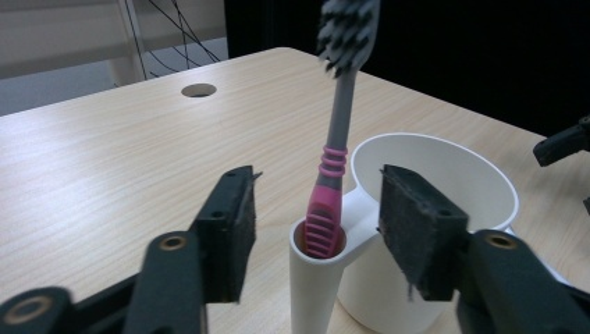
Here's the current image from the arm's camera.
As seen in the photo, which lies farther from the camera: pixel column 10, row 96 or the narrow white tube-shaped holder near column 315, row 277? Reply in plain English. My answer is pixel column 10, row 96.
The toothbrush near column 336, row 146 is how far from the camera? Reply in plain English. Close to 10cm.
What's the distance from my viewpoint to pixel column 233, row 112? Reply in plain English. 39cm from the camera.
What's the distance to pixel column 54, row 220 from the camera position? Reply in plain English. 24cm, roughly.
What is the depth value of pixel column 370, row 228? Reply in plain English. About 12cm from the camera.
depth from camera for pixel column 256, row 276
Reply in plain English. It's about 21cm away.
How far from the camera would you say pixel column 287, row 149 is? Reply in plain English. The camera is 33cm from pixel column 287, row 149.
